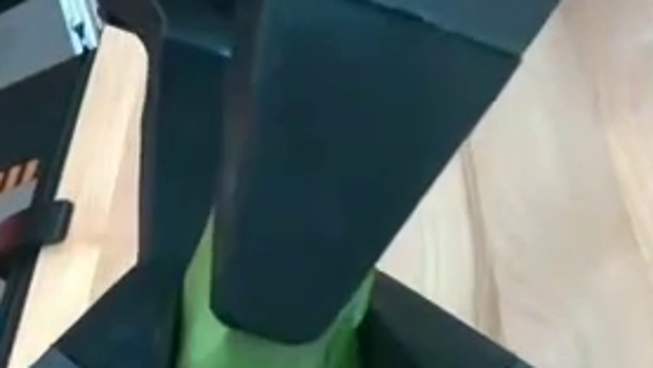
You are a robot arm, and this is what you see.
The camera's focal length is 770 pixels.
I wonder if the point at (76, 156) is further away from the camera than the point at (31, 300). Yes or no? Yes.
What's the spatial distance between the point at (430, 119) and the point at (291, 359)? 3.2 centimeters.
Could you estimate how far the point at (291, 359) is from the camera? 8.8 centimeters.
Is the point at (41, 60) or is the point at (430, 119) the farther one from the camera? The point at (41, 60).
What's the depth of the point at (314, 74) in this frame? 7.5 centimeters.
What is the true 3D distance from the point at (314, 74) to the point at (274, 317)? 2.9 centimeters.
